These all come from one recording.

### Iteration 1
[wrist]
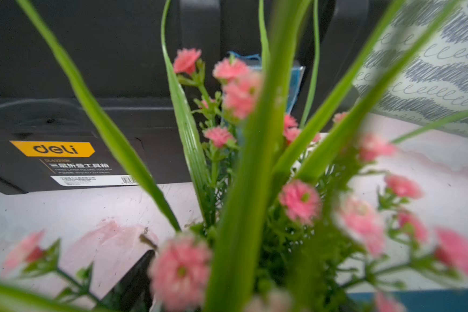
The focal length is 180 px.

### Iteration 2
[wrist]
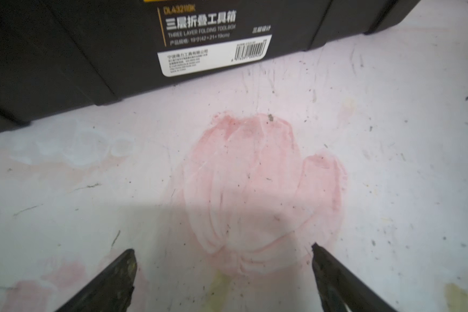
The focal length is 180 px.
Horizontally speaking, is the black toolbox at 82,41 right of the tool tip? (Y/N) N.
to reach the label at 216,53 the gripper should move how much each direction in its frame 0.6 centimeters left, 9.2 centimeters up and 8.5 centimeters forward.
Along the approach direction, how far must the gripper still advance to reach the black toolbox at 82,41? 5.2 centimeters.
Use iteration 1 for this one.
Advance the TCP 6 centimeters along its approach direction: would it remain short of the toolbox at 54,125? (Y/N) N.
